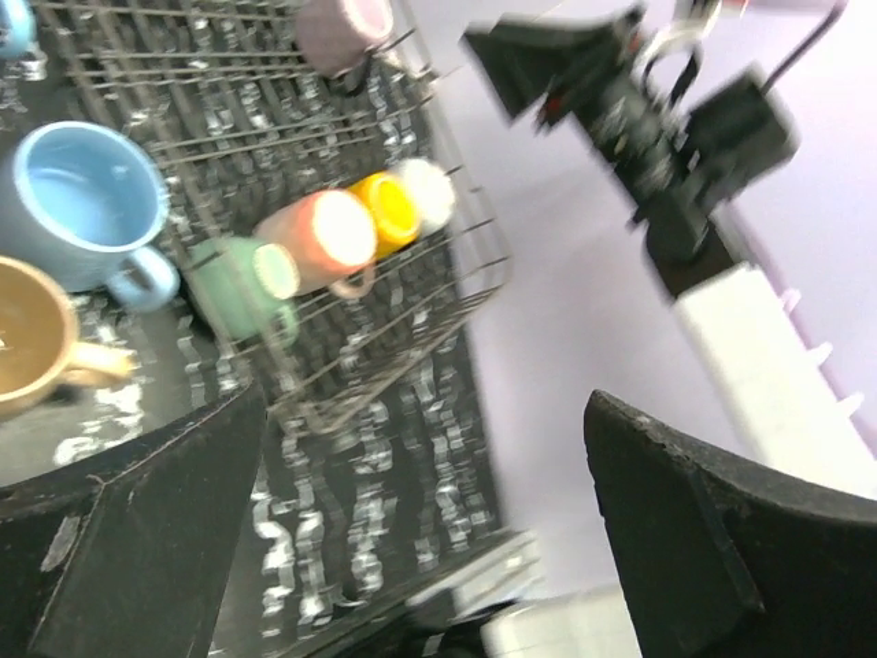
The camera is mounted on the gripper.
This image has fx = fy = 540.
Q: After going 30 cm forward, am I still short of the tan cup at (44,355)?
A: no
Q: Left or right: where is the glossy mauve ceramic mug at (326,229) relative to the jaws?
A: left
Q: 70 cm forward along the gripper axis — would that still leave it short of the glossy mauve ceramic mug at (326,229)?
A: no
Q: left/right distance from the fingertips to the tan cup at (44,355)
A: left by 23.6 cm
